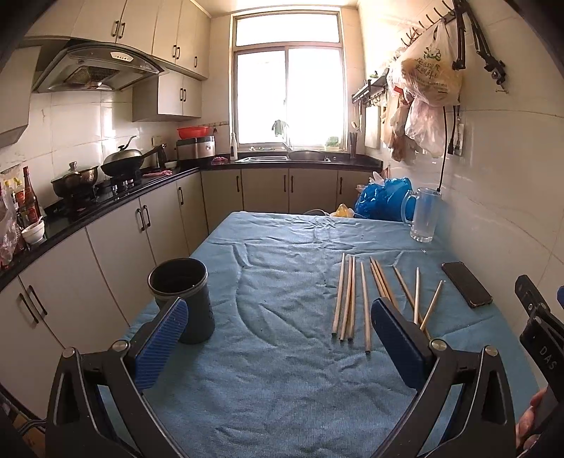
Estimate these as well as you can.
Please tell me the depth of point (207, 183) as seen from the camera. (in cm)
about 169.2 centimetres
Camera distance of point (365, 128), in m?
about 1.658 metres
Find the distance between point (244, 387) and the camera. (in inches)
about 8.2 inches
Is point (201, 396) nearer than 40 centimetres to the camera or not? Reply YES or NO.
YES
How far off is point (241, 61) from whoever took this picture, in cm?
about 173.9 centimetres
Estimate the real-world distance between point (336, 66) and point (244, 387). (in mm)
about 2445 millimetres
